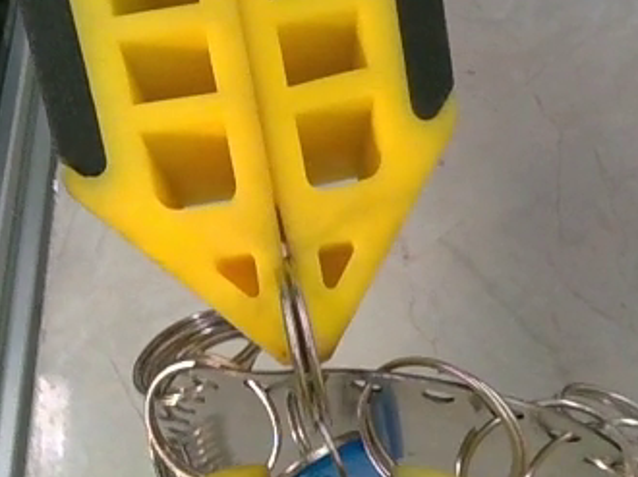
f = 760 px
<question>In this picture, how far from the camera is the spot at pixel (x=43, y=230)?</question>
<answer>33.0 cm.</answer>
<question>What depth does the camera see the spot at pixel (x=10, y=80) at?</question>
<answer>37.1 cm.</answer>
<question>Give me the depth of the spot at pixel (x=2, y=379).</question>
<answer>29.2 cm.</answer>
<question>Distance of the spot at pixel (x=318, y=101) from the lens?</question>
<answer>9.3 cm.</answer>
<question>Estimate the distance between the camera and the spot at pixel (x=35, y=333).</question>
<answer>30.3 cm.</answer>
